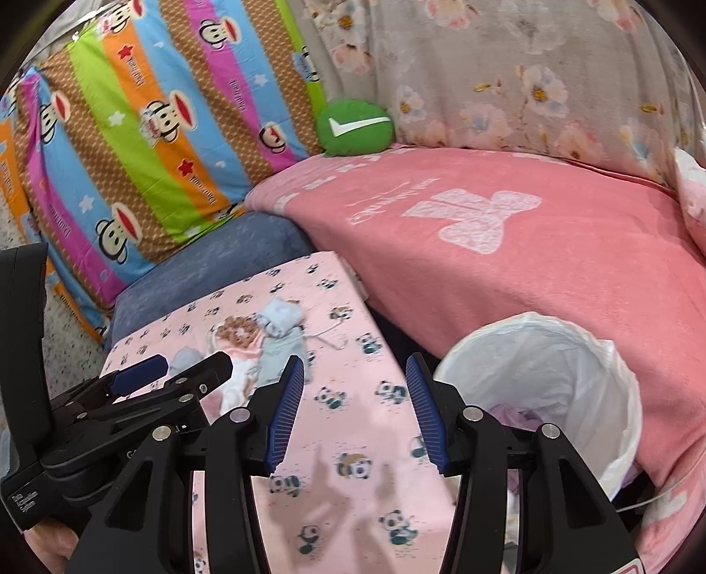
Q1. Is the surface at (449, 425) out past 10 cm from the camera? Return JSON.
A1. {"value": false}

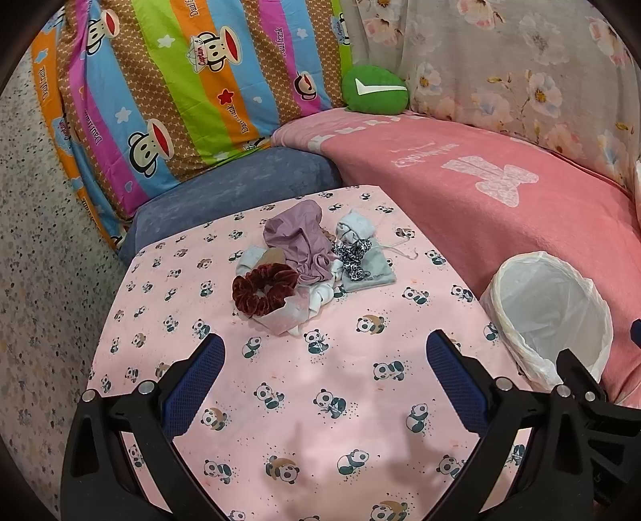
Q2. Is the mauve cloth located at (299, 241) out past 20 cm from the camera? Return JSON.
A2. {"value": true}

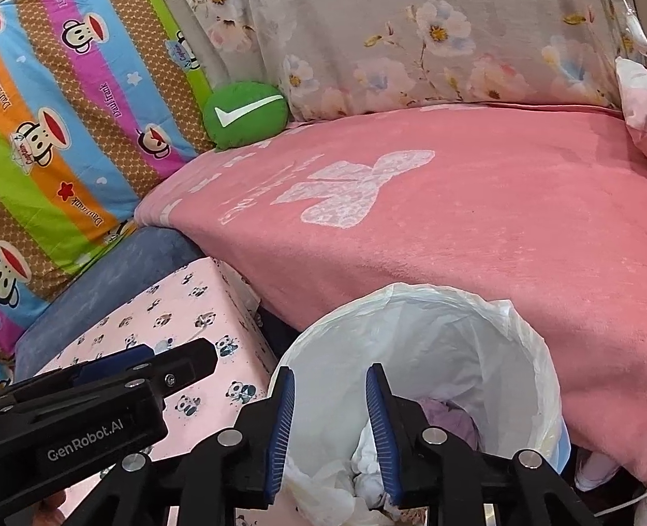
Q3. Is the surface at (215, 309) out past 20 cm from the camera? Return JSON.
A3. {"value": true}

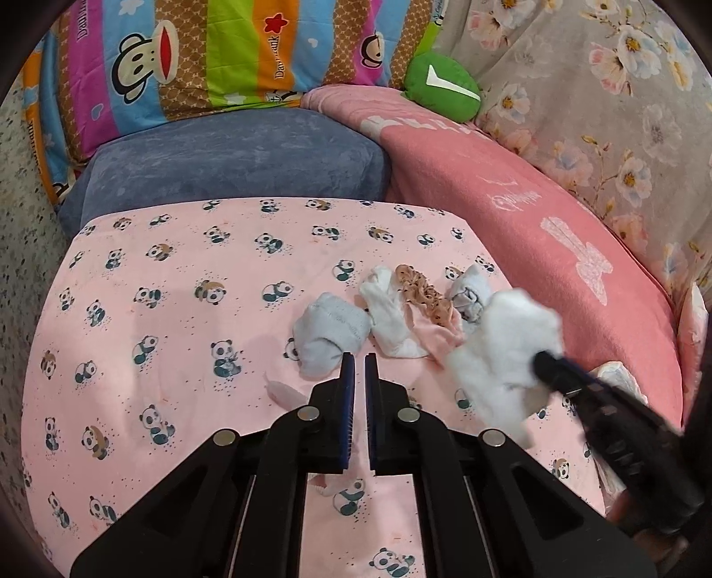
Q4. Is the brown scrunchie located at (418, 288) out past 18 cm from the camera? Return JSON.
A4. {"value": true}

